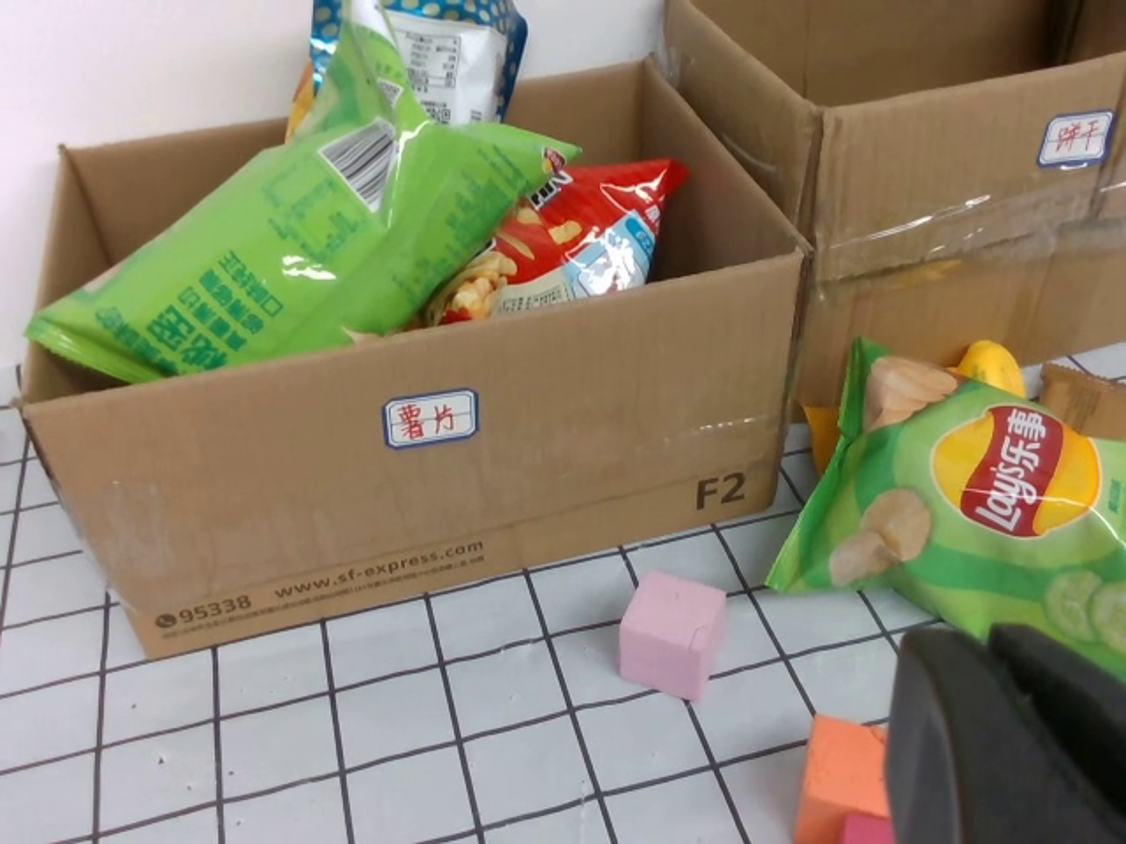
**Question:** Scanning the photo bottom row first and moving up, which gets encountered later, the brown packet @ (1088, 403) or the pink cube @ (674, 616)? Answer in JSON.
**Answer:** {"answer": "the brown packet"}

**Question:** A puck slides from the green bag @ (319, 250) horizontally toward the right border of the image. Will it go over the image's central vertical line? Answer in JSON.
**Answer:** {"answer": "yes"}

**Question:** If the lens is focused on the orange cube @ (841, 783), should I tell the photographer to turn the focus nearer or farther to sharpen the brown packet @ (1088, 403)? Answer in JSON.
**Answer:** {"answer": "farther"}

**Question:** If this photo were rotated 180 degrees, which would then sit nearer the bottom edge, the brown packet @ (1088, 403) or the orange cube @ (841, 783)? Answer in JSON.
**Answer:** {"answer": "the brown packet"}

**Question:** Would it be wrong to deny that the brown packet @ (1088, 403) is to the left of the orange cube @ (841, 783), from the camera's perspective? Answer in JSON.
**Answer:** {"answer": "no"}

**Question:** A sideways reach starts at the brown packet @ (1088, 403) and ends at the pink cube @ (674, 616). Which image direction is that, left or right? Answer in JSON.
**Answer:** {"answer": "left"}

